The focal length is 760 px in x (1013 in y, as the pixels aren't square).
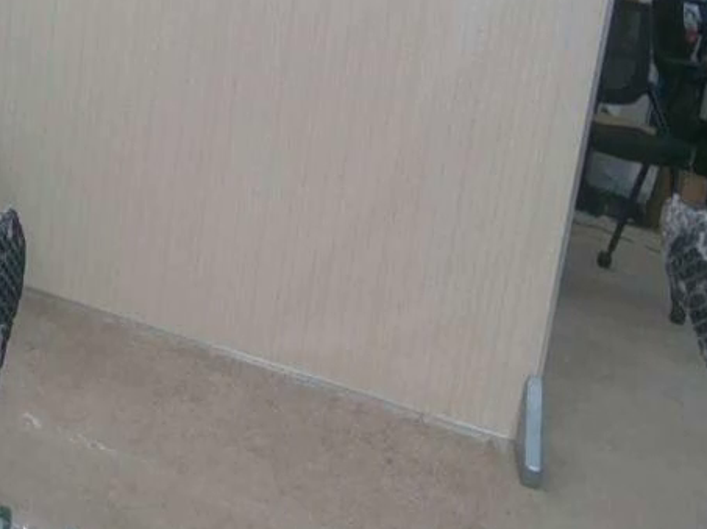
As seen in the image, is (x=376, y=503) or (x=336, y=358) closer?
(x=376, y=503)

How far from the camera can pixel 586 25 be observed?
3.933 feet

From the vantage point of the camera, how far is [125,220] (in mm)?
1391

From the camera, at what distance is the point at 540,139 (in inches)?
49.23

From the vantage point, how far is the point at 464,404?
1381 mm

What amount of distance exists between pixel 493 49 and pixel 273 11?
0.364 meters

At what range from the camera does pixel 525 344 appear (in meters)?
1.338

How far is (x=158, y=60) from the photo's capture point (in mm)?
1309

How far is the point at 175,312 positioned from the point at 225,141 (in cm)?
27.6

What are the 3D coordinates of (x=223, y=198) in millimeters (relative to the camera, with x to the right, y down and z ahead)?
(-238, -89, 1353)

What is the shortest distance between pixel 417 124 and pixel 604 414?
68.9 centimetres

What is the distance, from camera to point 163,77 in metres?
1.315

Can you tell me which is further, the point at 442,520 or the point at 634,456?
the point at 634,456

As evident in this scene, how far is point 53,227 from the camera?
141.6 centimetres

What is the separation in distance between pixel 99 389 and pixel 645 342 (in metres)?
1.570

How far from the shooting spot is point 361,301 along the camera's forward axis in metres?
1.365

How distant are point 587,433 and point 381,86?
2.211 ft

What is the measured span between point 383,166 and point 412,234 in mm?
103

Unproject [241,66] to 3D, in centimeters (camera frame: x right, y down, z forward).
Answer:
(-19.8, -25.8, 129.1)

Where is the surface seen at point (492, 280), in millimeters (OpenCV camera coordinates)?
(229, 18, 1319)

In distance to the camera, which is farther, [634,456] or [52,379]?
[634,456]
